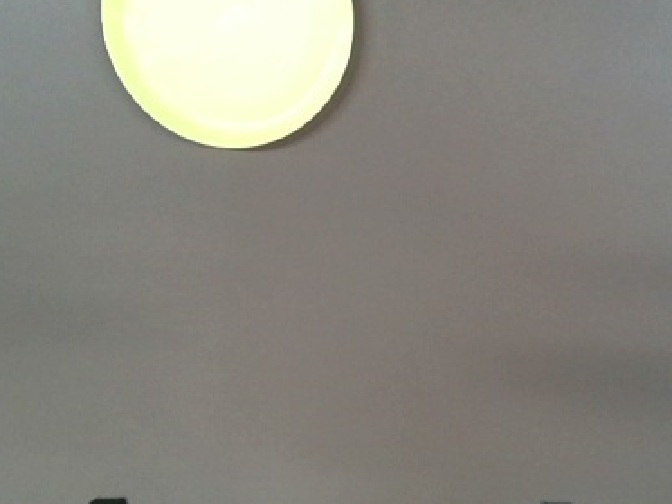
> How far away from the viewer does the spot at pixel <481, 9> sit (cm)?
Approx. 51.4 centimeters.
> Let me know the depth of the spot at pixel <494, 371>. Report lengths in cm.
Approx. 57.7 centimeters.
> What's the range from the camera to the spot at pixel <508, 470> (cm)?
Approx. 59.7 centimeters.
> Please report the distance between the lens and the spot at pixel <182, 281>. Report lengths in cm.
Approx. 58.6 centimeters.
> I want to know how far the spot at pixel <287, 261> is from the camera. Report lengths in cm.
Approx. 57.4 centimeters.
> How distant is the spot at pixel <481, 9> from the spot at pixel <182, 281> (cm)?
Approx. 31.9 centimeters.
